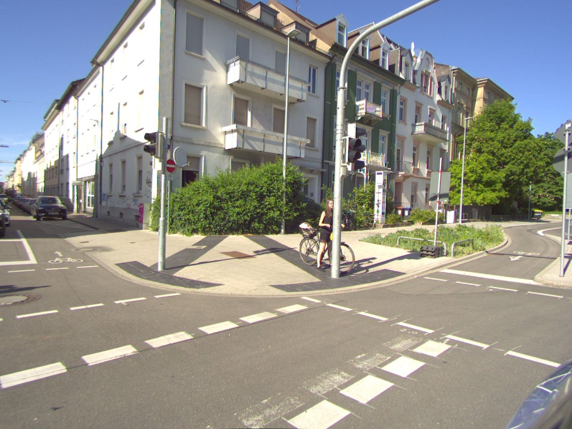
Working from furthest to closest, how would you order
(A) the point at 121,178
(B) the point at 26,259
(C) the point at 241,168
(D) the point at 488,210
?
(D) the point at 488,210 → (A) the point at 121,178 → (C) the point at 241,168 → (B) the point at 26,259

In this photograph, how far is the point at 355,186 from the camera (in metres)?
28.4

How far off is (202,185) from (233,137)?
15.8ft

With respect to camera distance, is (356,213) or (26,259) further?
(356,213)

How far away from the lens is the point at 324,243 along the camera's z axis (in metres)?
8.87

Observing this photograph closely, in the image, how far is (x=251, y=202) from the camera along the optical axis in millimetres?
15159

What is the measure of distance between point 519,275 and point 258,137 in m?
14.2

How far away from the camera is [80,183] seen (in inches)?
1290

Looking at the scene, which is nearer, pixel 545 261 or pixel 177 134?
pixel 545 261

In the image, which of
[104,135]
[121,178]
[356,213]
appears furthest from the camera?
[104,135]

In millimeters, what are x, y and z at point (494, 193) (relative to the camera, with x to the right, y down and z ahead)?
(19374, -1912, 34460)

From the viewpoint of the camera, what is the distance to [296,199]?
16.5m

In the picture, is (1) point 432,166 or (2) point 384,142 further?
(1) point 432,166

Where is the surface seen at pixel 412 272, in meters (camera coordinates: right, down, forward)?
(3.06, 1.36, 8.89)

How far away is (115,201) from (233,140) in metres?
9.68

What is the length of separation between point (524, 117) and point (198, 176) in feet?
117

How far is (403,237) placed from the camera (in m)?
14.0

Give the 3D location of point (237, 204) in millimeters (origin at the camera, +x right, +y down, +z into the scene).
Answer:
(-2075, -417, 14935)

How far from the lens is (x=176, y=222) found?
15.5 meters

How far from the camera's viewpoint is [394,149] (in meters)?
32.2

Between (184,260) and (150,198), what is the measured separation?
31.1 ft

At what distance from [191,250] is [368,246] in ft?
19.9

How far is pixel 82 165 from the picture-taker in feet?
104
